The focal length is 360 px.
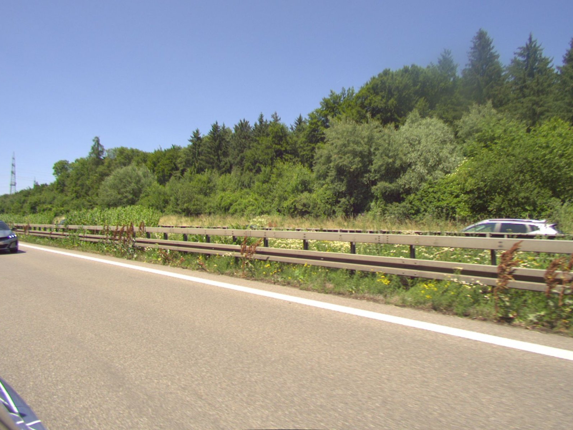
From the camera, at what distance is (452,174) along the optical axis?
34.8 metres

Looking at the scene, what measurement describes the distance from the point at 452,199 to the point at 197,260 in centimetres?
2846

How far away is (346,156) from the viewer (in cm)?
3703

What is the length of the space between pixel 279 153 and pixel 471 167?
47.8 m

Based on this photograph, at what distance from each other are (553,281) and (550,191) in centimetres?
2915

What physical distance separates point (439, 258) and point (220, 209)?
51090 mm

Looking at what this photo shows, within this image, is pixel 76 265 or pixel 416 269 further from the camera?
pixel 76 265

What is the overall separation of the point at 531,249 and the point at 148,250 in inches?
489

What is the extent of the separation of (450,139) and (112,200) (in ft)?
229

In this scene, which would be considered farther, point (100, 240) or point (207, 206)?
point (207, 206)

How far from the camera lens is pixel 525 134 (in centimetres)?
3188

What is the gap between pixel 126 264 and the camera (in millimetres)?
11748

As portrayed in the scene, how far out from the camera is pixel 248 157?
7399 cm

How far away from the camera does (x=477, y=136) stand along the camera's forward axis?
112 ft

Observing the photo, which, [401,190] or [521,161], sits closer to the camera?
[521,161]

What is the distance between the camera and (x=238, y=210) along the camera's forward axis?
53.1 meters

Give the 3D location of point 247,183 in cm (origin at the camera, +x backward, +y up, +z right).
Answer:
(-6152, 532, -669)

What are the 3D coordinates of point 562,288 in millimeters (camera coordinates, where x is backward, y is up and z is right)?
(-4643, -924, 3594)

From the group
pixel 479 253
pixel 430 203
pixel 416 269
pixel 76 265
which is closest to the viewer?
pixel 416 269

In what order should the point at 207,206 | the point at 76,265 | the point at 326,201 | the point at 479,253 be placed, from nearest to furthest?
the point at 479,253
the point at 76,265
the point at 326,201
the point at 207,206

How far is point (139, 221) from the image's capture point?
14.6 m

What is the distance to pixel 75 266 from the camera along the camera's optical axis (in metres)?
11.2

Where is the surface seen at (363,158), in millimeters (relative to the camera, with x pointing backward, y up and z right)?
(-38185, 5905, 8219)
